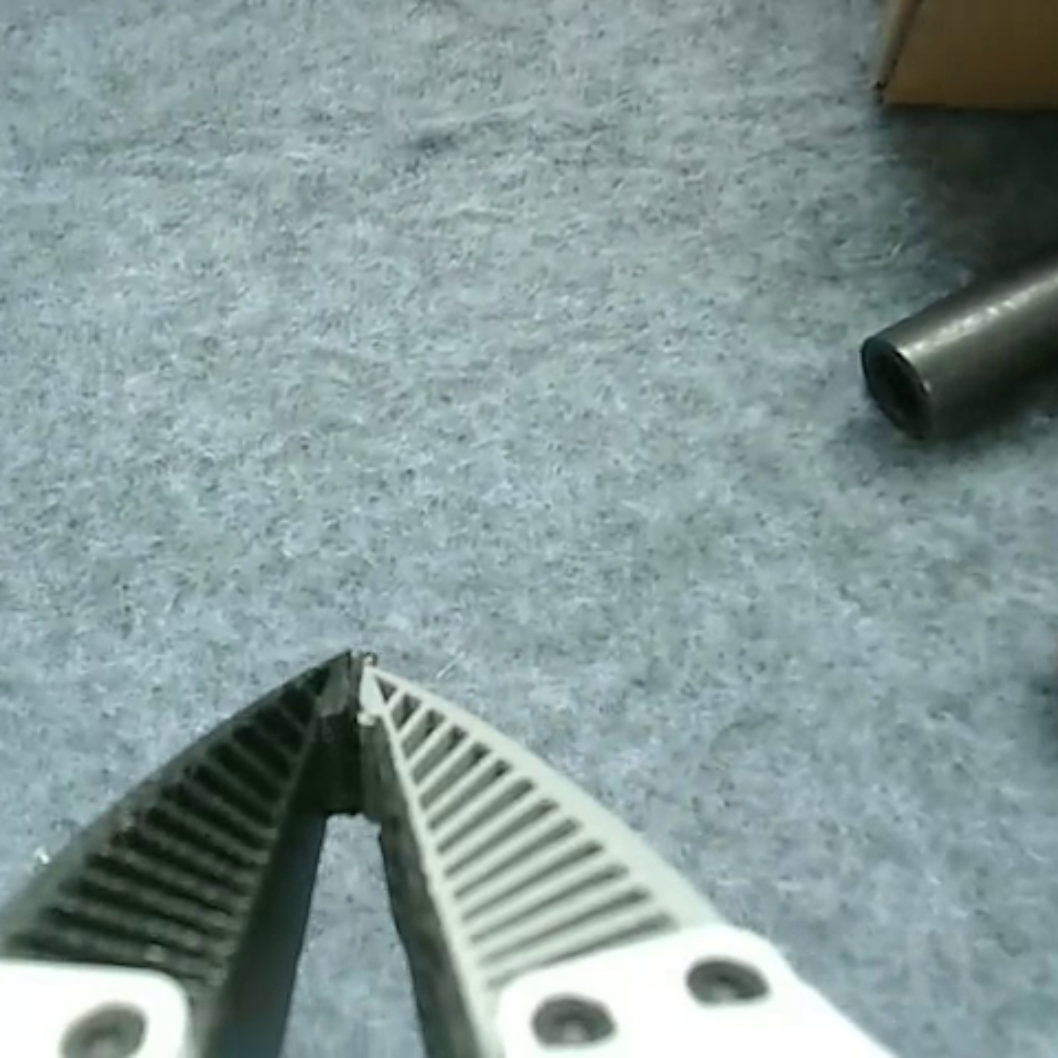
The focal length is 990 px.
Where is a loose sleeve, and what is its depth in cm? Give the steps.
Location: (1001, 331)
Edges: (974, 283), (1026, 383)
Span in the image = sqrt((1026 - 974)^2 + (383 - 283)^2) = 113 px
True span: about 1.7 cm
Distance from the camera = focal length * true span / span in the image = 990 * 1.7 / 113 = 14.9 cm
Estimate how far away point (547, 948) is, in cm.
8.2
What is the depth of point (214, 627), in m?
0.175
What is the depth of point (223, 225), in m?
0.197
